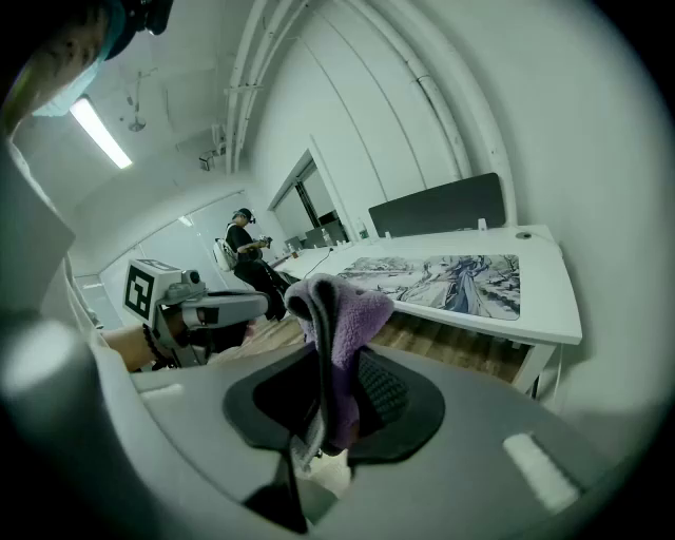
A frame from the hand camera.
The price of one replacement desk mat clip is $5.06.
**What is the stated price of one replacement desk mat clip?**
The stated price is $5.06.

**quick check: the cloth @ 335,339 or the point at 306,228 closer to cam?**
the cloth @ 335,339

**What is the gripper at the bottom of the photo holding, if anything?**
A purple cloth

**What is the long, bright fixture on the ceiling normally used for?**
Lighting the room

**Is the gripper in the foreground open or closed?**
The gripper is closed on the item between its jaws.

